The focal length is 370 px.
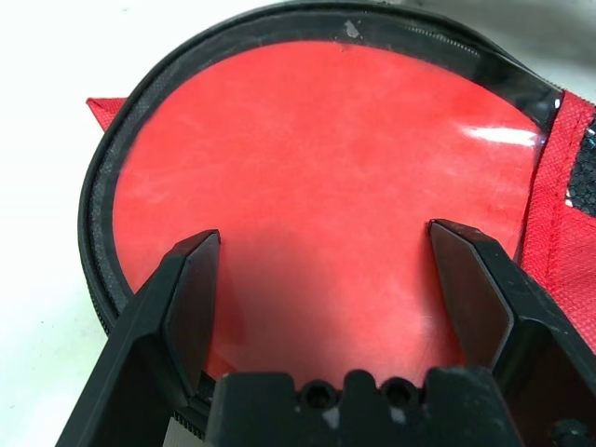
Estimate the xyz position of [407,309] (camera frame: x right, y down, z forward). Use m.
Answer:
(0.034, 0.026, 0.114)

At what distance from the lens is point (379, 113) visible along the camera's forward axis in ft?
0.468

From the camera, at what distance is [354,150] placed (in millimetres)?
138

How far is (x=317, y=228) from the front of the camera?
0.406 ft

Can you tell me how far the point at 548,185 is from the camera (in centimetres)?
12.0

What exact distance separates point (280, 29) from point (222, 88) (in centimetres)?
3.6

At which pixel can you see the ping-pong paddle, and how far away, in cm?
(317,140), 13.8 cm

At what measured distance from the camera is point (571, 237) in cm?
11.2

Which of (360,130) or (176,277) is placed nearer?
(176,277)

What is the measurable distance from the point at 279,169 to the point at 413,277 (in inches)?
2.30

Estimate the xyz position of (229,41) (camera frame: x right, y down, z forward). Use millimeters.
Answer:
(-27, -72, 143)

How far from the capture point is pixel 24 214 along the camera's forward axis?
12.2 cm

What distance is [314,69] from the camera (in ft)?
0.462

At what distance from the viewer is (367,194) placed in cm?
13.1

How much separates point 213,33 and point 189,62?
0.65 inches

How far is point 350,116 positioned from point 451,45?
0.051m
